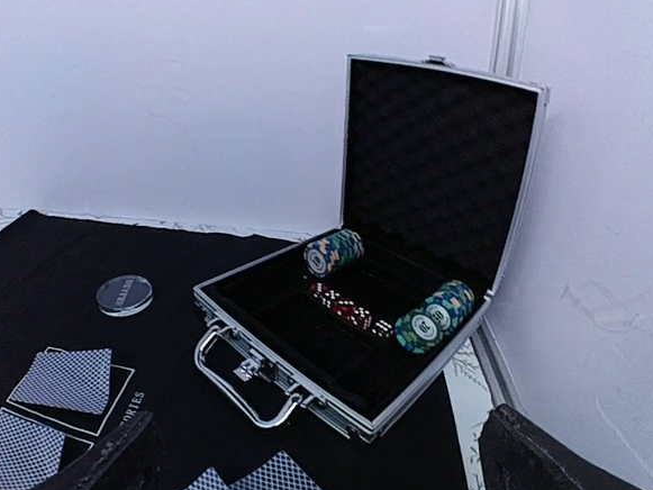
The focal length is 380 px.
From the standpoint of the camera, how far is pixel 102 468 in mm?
65

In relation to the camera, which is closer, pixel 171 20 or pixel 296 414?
pixel 296 414

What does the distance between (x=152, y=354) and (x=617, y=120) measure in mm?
422

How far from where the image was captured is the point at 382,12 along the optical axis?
1.276 ft

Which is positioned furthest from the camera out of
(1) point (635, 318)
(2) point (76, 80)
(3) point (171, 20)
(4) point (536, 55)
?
(2) point (76, 80)

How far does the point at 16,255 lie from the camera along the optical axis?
1.279 ft

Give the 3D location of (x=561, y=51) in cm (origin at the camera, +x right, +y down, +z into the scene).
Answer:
(23.4, -19.0, 29.7)

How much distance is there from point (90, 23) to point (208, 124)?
230 millimetres

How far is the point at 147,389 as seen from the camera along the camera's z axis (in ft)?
0.85

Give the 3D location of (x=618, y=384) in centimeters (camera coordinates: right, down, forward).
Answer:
(21.1, 10.1, 20.8)

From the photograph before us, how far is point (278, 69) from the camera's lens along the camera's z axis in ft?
1.39

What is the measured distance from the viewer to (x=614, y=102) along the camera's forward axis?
22.8 centimetres

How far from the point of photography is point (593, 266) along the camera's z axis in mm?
259

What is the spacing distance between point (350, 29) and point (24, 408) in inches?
19.56

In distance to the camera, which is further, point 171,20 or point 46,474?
point 171,20

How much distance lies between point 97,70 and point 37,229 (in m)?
0.25

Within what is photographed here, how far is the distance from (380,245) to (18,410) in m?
0.39

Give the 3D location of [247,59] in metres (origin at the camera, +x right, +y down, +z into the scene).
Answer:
(-0.094, -0.224, 0.418)

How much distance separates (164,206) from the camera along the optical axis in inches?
20.08

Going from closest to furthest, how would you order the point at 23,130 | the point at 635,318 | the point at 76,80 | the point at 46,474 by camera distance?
the point at 46,474 < the point at 635,318 < the point at 76,80 < the point at 23,130

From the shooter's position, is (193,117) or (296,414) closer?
(296,414)

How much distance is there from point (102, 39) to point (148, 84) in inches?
3.89

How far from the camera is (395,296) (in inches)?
14.53
